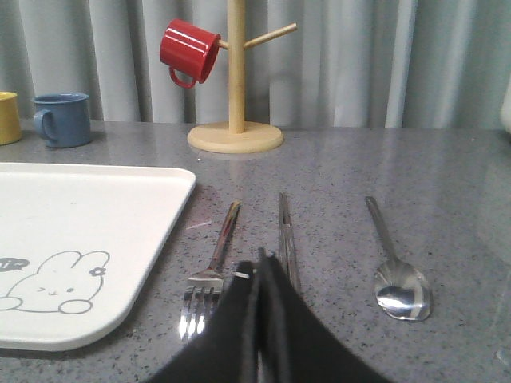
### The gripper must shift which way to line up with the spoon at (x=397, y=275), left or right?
Right

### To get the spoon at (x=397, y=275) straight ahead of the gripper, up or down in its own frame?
Down

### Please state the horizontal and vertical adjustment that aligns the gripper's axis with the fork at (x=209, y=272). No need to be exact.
Left: 3 cm and down: 9 cm

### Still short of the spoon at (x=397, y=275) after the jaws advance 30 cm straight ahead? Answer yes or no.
No

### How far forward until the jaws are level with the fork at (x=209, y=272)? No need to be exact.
14 cm

